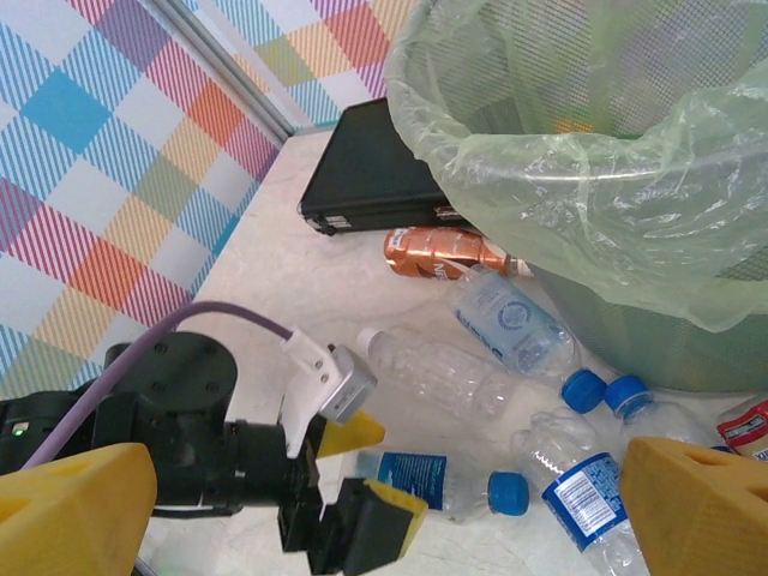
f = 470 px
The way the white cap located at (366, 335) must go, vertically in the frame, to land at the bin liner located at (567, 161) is up.
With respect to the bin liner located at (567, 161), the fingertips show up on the left side of the frame.
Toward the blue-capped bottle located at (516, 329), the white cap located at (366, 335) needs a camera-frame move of 13cm to the right, 1cm up and 10cm back.
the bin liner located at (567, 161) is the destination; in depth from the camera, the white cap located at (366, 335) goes closer
